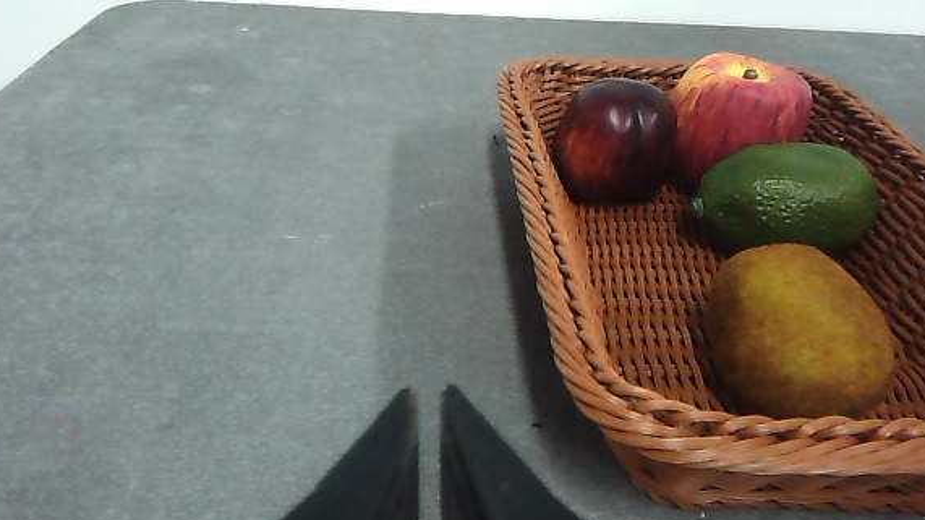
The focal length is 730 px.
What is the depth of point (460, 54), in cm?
62.2
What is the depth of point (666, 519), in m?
0.243
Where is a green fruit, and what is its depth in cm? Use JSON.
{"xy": [786, 193], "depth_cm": 32.7}
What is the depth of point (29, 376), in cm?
28.4
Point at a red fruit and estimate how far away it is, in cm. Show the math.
Pixel: (741, 107)
Endpoints: (676, 128), (804, 78)
Size in pixels = sqrt((804 - 676)^2 + (128 - 78)^2) = 137 px
True size: about 6.7 cm
Distance = focal length * true size / size in pixels = 730 * 6.7 / 137 = 35.7 cm
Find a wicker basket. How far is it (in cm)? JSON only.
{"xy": [613, 386], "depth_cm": 20.6}
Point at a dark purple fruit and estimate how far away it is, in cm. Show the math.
Pixel: (616, 138)
Endpoints: (614, 78), (614, 201)
Size in pixels = 201 - 78 = 123 px
True size: about 6.4 cm
Distance = focal length * true size / size in pixels = 730 * 6.4 / 123 = 38.0 cm
